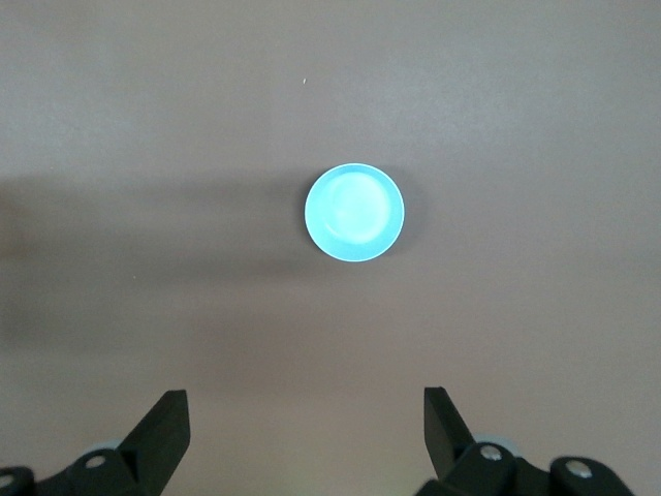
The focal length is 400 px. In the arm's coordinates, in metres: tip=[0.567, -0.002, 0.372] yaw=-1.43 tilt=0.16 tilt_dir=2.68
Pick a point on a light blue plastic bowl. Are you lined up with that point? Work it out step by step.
Light blue plastic bowl: at (354, 206)
Spot straight below the gripper: (346, 227)
Gap right in the image ≈ 0.010 m
Gap up in the image ≈ 0.027 m
Image right, in the arm's axes = (cos(yaw), sin(yaw)) = (cos(-1.43), sin(-1.43)) = (0.140, -0.990)
Image up, in the arm's axes = (-sin(yaw), cos(yaw)) = (0.990, 0.140)
Move = gap right × image right + gap up × image up = 0.010 × (0.140, -0.990) + 0.027 × (0.990, 0.140) = (0.028, -0.006) m
Target = tip + move = (0.567, -0.002) + (0.028, -0.006) = (0.595, -0.008) m
Length of the move = √(0.028² + (-0.006)²) = 0.029 m
Lined up (within 0.02 m)? 0.029 ≥ 0.02, so no
